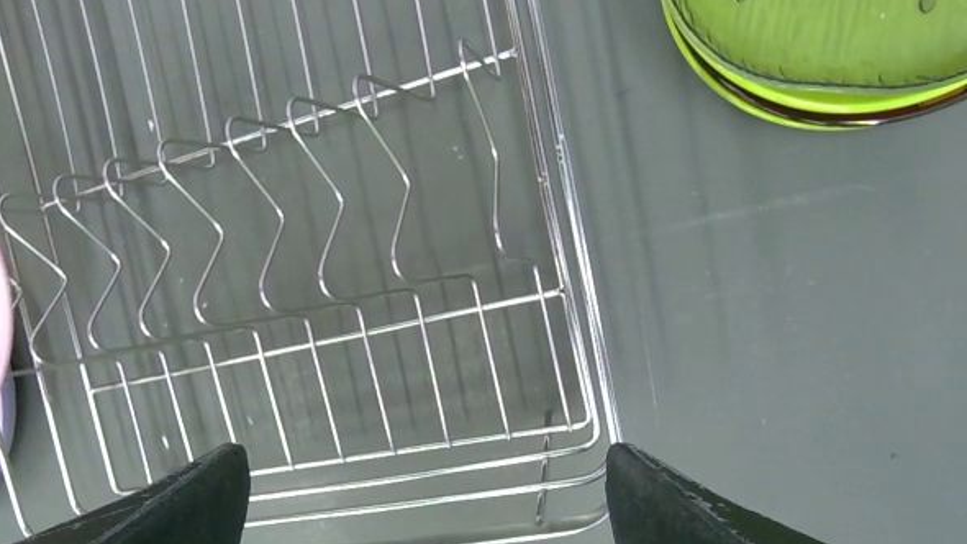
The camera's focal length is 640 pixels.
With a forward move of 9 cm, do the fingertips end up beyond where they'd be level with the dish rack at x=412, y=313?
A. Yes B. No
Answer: B
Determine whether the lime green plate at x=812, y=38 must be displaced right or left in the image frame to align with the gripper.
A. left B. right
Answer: A
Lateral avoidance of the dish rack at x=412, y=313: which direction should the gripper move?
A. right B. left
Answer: A
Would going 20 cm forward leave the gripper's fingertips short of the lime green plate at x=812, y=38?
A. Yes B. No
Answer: B
